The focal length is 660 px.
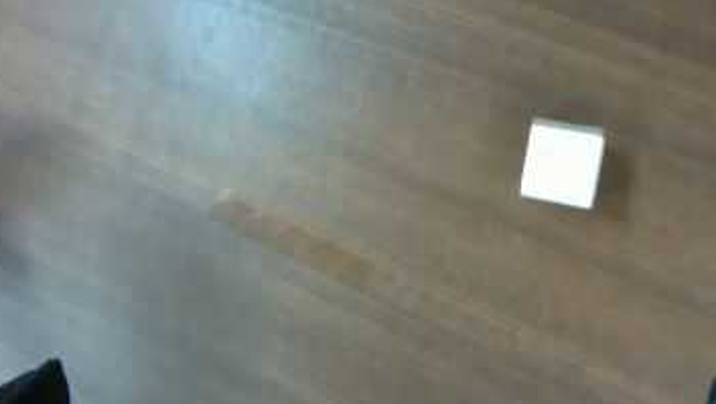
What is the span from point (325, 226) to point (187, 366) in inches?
4.16

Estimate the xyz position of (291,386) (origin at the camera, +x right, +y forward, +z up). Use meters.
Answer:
(-0.033, 0.338, -0.092)

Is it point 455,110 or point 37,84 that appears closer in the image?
point 455,110

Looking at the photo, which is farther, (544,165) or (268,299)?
(268,299)

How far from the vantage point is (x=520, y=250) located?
1.007 feet

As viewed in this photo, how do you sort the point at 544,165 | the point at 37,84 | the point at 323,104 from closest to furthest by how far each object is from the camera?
the point at 544,165, the point at 323,104, the point at 37,84

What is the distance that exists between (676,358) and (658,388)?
0.02 metres

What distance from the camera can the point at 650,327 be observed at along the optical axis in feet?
0.96

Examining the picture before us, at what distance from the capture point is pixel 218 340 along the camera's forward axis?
13.74 inches

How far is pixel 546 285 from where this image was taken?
30.4 centimetres

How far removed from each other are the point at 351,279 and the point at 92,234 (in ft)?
0.49

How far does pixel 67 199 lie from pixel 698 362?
0.33 meters

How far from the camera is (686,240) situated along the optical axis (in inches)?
11.30

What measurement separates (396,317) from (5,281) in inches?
9.01

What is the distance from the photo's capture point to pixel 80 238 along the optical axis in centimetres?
37.2

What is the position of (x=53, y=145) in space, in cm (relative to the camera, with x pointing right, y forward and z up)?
(-17.2, 37.7, 3.3)

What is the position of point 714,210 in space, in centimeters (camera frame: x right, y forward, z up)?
(15.8, 28.4, -0.4)

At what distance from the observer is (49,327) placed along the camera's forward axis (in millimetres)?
377

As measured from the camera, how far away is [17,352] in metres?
0.38

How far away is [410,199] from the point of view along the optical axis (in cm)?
32.1

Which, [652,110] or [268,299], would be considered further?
[268,299]

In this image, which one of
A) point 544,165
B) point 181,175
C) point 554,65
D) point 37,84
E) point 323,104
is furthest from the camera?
point 37,84

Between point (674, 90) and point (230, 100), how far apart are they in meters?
0.22
